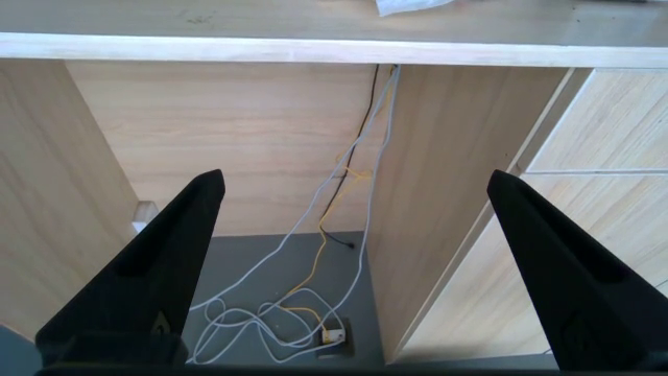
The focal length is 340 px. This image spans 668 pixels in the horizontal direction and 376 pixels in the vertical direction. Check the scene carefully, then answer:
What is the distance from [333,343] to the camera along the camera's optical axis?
3.339 feet

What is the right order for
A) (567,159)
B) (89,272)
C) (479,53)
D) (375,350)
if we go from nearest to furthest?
(479,53) → (567,159) → (89,272) → (375,350)

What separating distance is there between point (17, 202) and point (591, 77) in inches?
33.50

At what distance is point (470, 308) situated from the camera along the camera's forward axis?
65.9 cm

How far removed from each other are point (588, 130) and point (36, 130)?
87.6 centimetres

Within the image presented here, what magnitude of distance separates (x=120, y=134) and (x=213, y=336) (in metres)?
0.614

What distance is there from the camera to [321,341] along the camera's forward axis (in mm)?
1021

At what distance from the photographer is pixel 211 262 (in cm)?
115.9

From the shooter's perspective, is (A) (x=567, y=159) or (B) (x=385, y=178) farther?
(B) (x=385, y=178)

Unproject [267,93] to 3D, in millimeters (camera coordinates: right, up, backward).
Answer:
(-159, 244, -816)

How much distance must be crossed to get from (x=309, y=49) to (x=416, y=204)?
0.506 metres

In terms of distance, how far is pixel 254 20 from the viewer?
26.5cm

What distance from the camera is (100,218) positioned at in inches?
33.45

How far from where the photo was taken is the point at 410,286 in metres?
0.762

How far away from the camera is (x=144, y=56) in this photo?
24.2 centimetres

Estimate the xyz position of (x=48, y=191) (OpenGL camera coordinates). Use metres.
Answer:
(-0.568, 0.013, -0.685)

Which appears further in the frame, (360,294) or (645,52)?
(360,294)

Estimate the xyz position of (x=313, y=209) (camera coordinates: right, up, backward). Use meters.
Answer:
(-0.071, -0.040, -1.134)

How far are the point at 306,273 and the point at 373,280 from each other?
0.712ft

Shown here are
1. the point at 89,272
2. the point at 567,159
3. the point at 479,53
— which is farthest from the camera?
the point at 89,272

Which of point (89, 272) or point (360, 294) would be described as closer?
point (89, 272)

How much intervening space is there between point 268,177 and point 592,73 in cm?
83.4

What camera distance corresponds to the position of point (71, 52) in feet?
0.785
